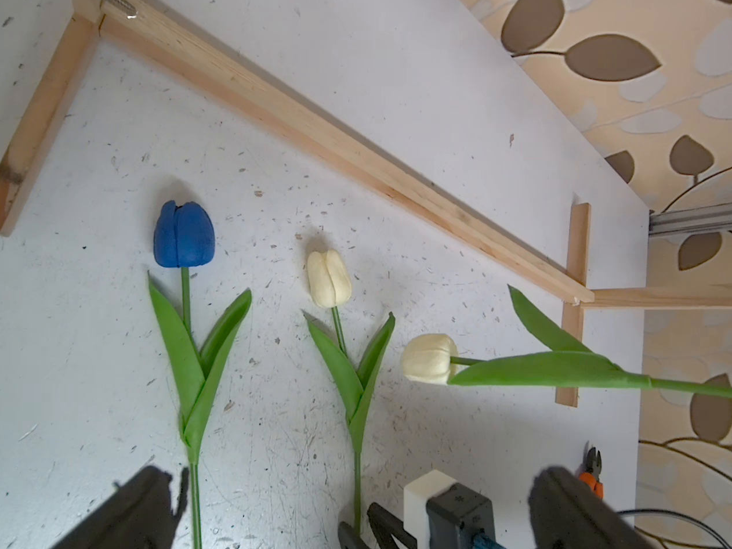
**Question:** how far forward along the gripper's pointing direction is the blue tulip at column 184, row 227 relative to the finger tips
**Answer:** 16.3 centimeters

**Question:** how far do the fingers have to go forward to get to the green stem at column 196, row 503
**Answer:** 10.2 centimeters

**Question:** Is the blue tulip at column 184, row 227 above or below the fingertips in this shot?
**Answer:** Above

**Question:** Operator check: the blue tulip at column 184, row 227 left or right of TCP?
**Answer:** Left

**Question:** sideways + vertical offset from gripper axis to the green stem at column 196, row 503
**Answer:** Left by 10.6 centimeters, down by 16.1 centimeters

